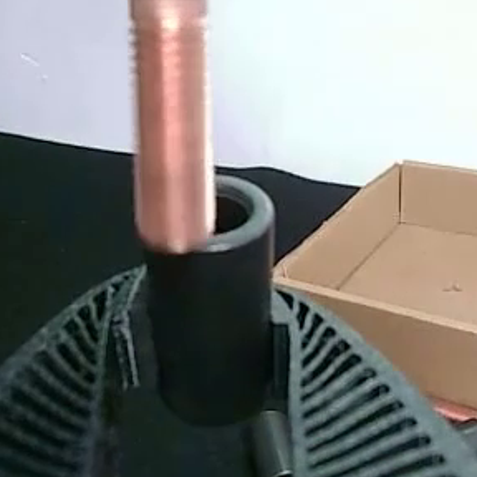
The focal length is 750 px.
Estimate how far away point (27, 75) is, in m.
0.67
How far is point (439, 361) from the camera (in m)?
0.31
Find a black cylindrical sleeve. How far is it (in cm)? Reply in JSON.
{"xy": [207, 351], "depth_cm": 11.1}
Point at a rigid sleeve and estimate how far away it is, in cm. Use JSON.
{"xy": [207, 310], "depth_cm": 10.6}
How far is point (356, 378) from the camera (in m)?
0.10
